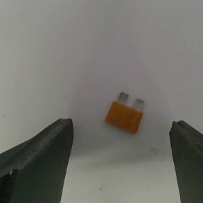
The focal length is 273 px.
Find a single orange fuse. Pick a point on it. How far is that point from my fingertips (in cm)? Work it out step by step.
Where the fingertips would meet: at (116, 126), depth ≈ 14.9 cm
Single orange fuse: at (124, 114), depth ≈ 15.3 cm
Ahead = object depth - fingertip depth = 15.3 - 14.9 = 0.4 cm
Right of the fingertips ≈ 0.4 cm
Down from the fingertips ≈ -0.6 cm
Distance = √(ahead² + right² + down²) = √(0.4² + 0.4² + (-0.6)²) = 0.8 cm
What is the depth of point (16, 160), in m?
0.087
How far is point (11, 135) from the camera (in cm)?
14.9
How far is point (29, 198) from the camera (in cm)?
8.2
